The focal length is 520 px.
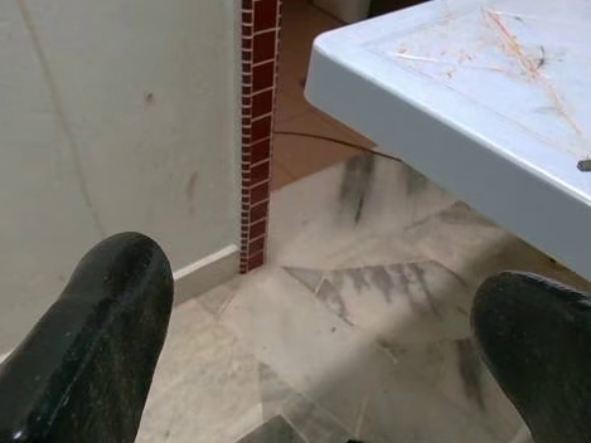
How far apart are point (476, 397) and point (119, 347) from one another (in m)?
0.996

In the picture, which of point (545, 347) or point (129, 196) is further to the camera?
point (129, 196)

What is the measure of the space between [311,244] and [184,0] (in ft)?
2.054

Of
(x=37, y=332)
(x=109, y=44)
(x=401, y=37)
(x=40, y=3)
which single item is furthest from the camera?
(x=109, y=44)

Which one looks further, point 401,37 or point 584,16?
point 584,16

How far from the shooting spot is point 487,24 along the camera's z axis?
0.417 metres

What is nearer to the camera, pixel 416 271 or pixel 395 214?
pixel 416 271

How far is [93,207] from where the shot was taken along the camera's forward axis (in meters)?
0.809

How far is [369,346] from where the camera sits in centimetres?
100.2

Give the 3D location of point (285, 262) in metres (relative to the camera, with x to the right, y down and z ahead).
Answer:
(-0.022, 0.092, 1.148)

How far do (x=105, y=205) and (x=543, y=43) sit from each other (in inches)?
25.93

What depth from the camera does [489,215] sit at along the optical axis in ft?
0.989

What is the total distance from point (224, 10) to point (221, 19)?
1.3cm

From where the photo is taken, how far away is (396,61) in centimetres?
35.1

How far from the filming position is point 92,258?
3.50 inches

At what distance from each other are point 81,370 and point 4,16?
65.7 centimetres

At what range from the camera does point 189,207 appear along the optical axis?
3.070 ft

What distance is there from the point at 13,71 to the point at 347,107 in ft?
1.554

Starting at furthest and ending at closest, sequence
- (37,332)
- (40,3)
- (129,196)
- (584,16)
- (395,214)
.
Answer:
1. (395,214)
2. (129,196)
3. (40,3)
4. (584,16)
5. (37,332)

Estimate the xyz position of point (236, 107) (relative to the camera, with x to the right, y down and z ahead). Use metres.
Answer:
(-0.099, -0.192, 0.874)

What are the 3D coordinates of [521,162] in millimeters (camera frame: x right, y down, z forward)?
(122, -32, 277)

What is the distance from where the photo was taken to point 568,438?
0.075 meters

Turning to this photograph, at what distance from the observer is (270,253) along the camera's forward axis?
3.817 ft
